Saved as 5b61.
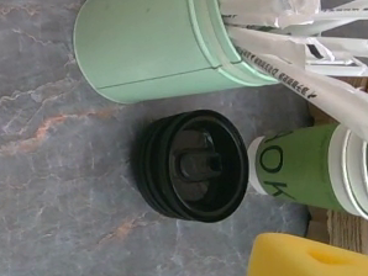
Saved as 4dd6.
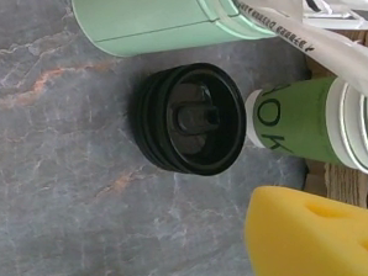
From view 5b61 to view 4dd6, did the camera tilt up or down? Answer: down
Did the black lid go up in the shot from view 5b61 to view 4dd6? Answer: yes
